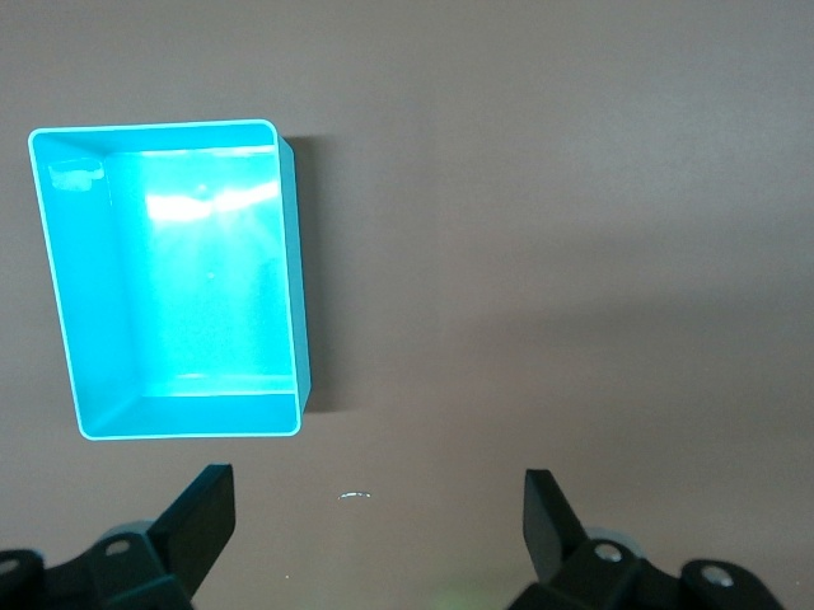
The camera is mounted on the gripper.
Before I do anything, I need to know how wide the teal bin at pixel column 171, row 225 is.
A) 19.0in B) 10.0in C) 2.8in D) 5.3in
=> B
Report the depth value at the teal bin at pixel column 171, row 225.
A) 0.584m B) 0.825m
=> A
